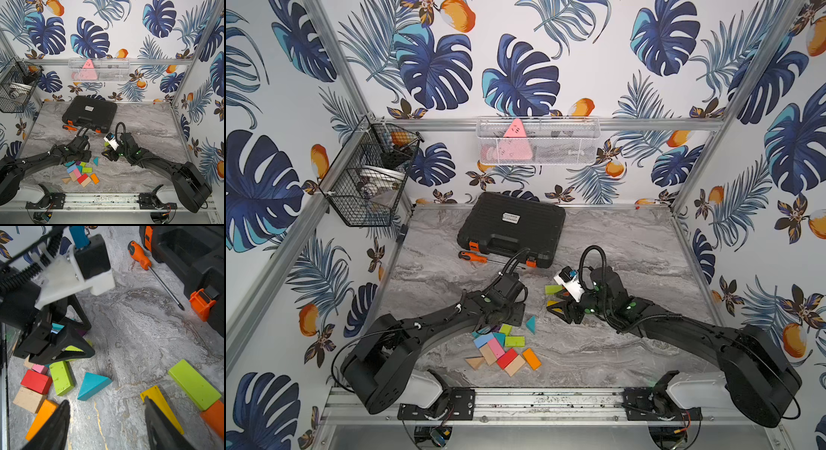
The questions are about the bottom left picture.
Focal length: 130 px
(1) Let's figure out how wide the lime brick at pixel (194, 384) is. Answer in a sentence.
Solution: That'd be about 33 millimetres.
